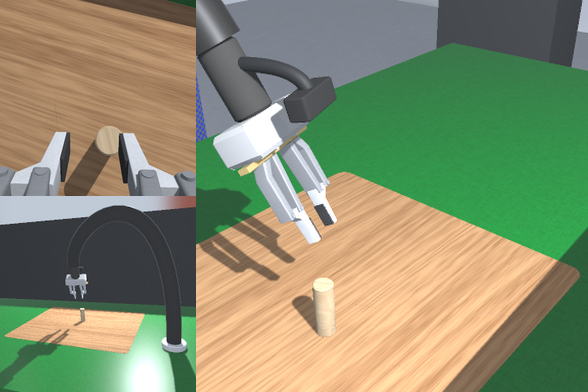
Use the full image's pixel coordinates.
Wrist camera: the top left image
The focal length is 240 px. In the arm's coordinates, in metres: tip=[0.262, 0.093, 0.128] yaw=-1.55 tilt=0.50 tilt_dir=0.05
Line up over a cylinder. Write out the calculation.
Cylinder: at (108, 140)
Where the gripper would land: (95, 142)
Error right in the image ≈ 0.010 m
Error up in the image ≈ 0.001 m
Image right, in the arm's axes = (cos(yaw), sin(yaw)) = (cos(-1.55), sin(-1.55)) = (0.021, -1.000)
Image up, in the arm's axes = (-sin(yaw), cos(yaw)) = (1.000, 0.021)
Move = error right × image right + error up × image up = 0.010 × (0.021, -1.000) + 0.001 × (1.000, 0.021) = (0.001, -0.010) m
Goal = tip + move = (0.262, 0.093) + (0.001, -0.010) = (0.263, 0.083) m
Length of the move = √(0.001² + (-0.010)²) = 0.010 m
Lined up already (within 0.02 m)? 0.010 < 0.02, so yes
